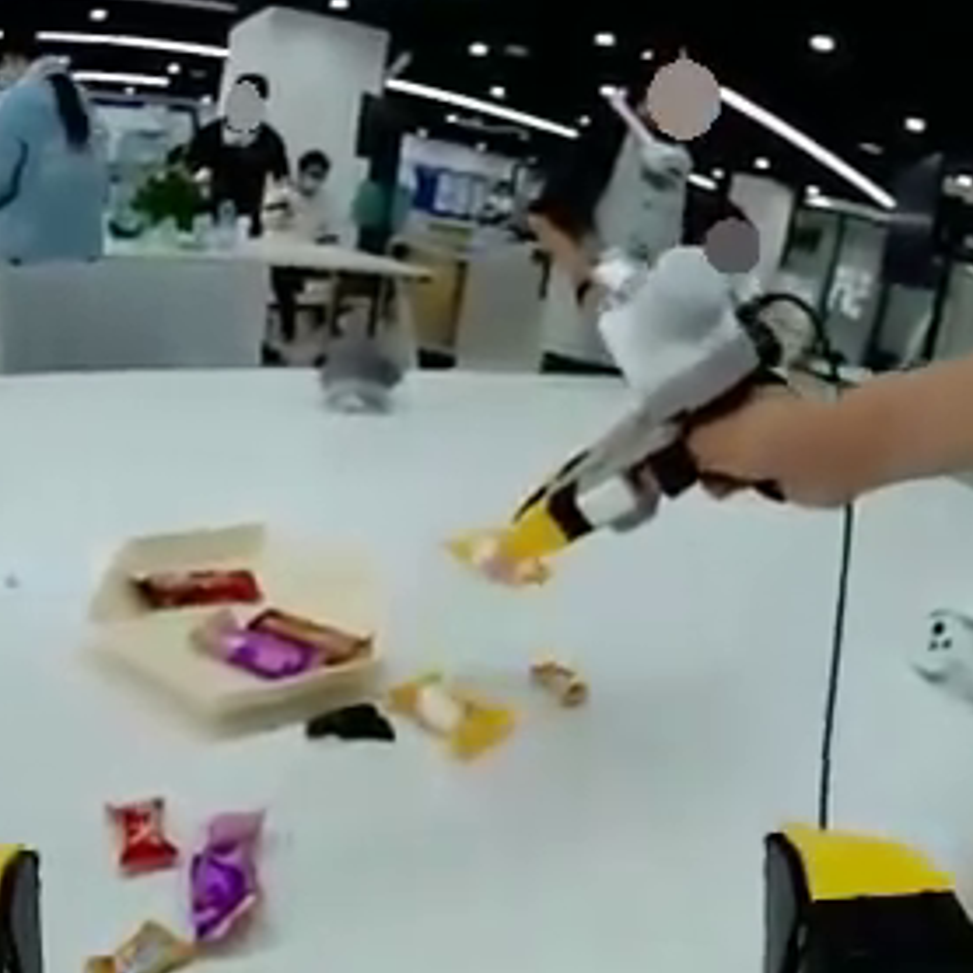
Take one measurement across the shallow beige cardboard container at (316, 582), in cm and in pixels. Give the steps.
Real span ≈ 20.4 cm
Edges: (92, 628), (383, 628)
Span in the image = 383 - 92 = 291 px
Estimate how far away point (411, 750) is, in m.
0.42
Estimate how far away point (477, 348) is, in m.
4.91
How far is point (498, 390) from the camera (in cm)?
129.9
